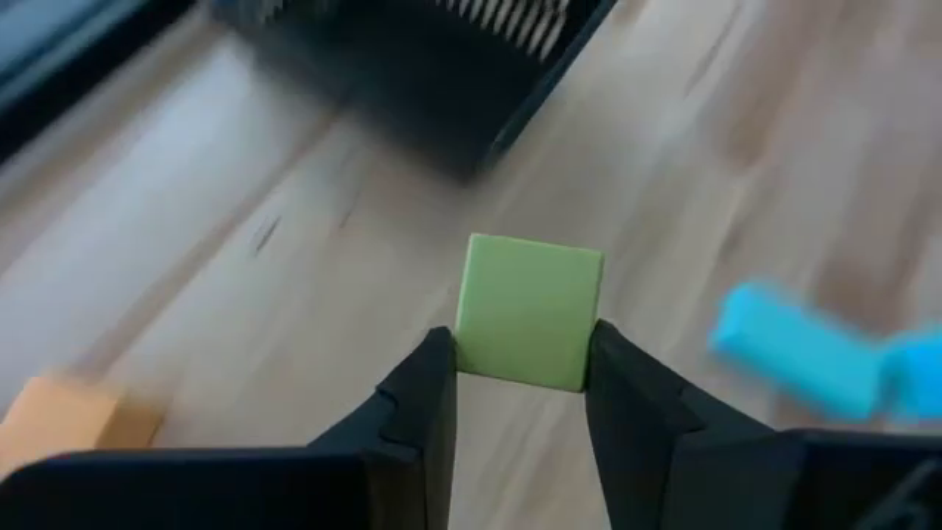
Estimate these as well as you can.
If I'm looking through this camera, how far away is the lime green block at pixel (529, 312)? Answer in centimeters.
approx. 9.8 centimeters
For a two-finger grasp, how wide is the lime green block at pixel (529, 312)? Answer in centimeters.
approx. 2.8 centimeters
